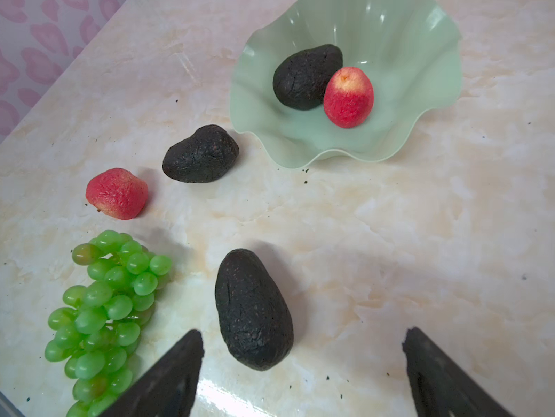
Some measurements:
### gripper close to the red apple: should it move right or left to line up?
right

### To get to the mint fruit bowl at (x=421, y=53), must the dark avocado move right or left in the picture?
right

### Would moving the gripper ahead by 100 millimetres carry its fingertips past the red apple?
Nope.

